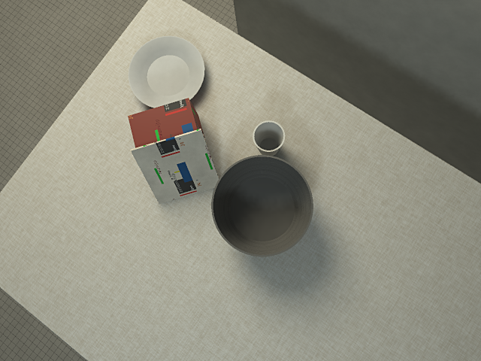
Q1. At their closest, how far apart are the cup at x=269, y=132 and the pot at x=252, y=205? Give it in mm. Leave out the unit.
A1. 12

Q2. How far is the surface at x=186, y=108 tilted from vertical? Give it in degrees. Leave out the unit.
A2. 90

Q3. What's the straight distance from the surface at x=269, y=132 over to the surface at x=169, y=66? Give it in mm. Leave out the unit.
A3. 296

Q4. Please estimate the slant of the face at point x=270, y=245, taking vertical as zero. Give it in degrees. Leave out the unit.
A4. 18

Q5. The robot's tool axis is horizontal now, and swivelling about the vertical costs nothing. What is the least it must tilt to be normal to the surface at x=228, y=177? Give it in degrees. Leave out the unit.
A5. 8

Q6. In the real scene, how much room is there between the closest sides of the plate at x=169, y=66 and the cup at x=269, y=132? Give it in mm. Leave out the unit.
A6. 178

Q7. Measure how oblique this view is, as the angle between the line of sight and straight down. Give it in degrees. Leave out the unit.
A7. 10

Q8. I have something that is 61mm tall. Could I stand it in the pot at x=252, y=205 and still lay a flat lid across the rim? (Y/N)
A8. Y.

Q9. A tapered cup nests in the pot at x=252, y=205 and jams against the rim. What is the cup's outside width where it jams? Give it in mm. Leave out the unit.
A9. 188

